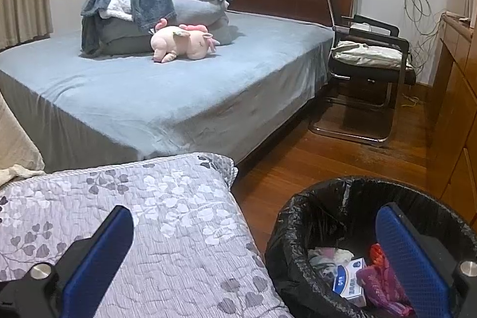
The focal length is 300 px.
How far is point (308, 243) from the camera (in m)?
0.50
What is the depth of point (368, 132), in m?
1.75
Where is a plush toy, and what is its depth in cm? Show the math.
Pixel: (190, 41)
Opposite edges: (151, 39), (215, 50)
Span in pixels = √((215 - 151)² + (50 - 39)²) = 65 px
Physical span ≈ 30.5 cm
Depth = focal length · physical span / span in pixels = 300 · 30.5 / 65 = 140.8 cm
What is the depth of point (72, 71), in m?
1.18
